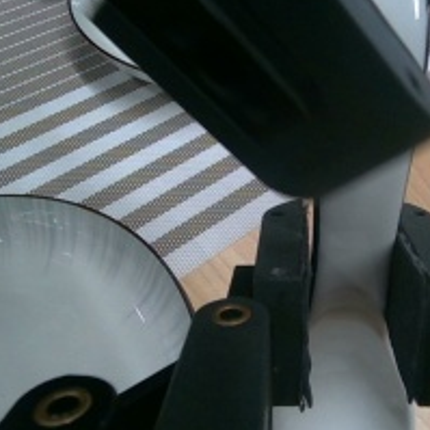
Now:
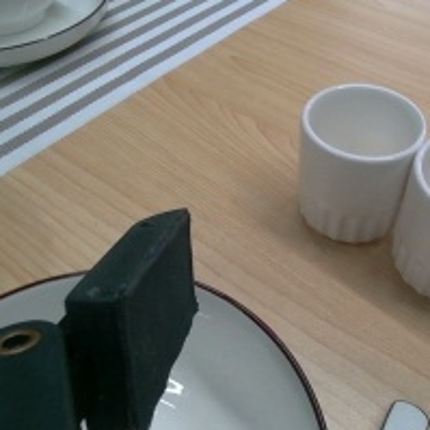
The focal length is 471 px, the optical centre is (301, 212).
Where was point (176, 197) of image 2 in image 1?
hidden
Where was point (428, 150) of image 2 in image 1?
out of view
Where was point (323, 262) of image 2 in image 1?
out of view
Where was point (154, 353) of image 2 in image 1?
on the gripper
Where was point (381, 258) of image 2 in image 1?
out of view
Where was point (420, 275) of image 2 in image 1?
out of view
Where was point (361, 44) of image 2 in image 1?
out of view
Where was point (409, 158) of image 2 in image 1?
out of view
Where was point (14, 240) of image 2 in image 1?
hidden
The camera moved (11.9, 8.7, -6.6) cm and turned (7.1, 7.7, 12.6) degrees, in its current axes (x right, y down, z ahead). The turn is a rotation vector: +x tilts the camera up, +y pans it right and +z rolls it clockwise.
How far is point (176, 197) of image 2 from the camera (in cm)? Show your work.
In image 1: hidden, so can't triangulate
Estimated depth ≈ 28.4 cm
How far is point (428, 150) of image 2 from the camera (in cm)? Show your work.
In image 1: out of view, so can't triangulate
Estimated depth ≈ 22.1 cm
